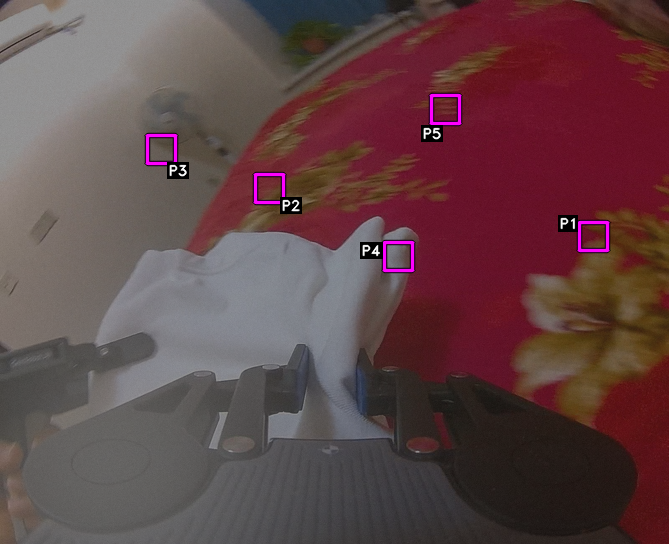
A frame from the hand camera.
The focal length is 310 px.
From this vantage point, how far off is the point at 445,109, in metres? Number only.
0.450
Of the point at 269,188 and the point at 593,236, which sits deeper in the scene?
point at 269,188
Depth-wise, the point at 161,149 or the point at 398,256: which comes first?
point at 398,256
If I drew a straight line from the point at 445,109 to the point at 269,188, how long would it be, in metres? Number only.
0.443
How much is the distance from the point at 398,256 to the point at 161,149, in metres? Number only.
2.205
